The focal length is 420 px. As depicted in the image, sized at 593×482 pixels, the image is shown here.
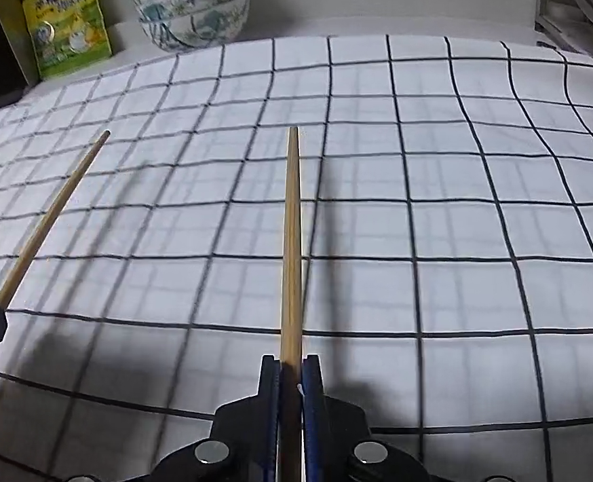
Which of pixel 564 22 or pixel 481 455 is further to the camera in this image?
pixel 564 22

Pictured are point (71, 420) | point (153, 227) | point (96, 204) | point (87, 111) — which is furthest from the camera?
point (87, 111)

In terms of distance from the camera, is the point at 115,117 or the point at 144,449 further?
the point at 115,117

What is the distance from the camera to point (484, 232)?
0.18 m

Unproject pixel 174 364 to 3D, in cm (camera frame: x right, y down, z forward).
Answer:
(-4.9, 4.9, 15.7)

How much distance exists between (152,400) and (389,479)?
110 mm

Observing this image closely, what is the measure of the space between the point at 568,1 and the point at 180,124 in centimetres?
45.2

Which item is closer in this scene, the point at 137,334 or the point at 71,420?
the point at 71,420

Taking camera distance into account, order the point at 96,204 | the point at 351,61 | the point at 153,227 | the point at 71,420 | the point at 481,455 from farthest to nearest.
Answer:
the point at 351,61 → the point at 96,204 → the point at 153,227 → the point at 71,420 → the point at 481,455

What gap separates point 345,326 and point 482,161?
0.13 meters

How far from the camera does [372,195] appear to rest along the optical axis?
21.1 centimetres

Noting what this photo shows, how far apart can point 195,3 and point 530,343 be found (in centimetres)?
36.6

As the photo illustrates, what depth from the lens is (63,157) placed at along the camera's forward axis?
29.3cm

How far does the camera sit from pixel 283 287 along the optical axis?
143 mm

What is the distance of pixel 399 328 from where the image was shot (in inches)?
6.12

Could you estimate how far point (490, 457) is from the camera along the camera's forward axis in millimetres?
114

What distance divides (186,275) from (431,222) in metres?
0.12

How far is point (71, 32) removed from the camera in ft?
1.47

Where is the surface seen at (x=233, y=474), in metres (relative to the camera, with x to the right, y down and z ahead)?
(-0.012, 0.044, 0.070)

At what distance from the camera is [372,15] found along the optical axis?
1.406ft

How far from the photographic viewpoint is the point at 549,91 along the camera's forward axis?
26.2 centimetres

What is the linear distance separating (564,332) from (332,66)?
0.830 ft

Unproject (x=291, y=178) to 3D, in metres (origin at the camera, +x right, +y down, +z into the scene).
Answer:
(-0.002, -0.028, 0.188)
